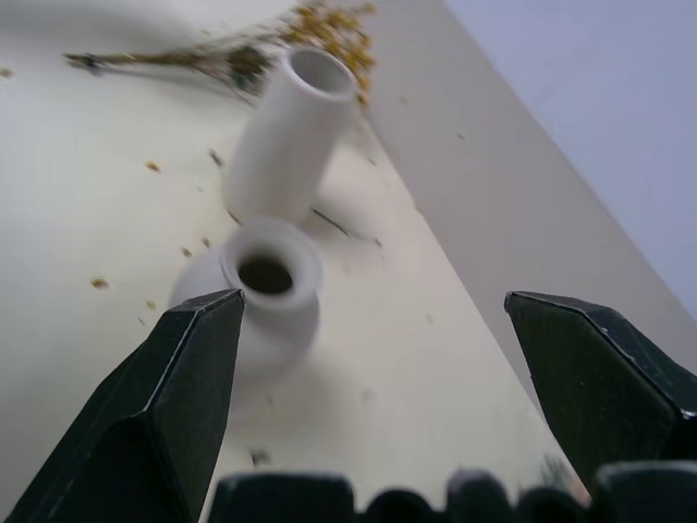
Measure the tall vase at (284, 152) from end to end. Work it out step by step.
Real span ≈ 13.4 cm
Endpoints: (256, 215), (330, 55)
Apparent span = √((330 − 256)² + (215 − 55)²) = 176 px
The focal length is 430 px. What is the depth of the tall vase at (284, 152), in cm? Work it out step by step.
Depth = focal length × real span / apparent span = 430 × 13.4 / 176 = 32.7 cm
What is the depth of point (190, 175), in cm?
37.9
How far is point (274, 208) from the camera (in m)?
0.348
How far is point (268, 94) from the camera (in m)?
0.296
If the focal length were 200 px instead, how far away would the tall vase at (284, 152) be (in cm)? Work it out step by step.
Depth = focal length × real span / apparent span = 200 × 13.4 / 176 = 15.2 cm
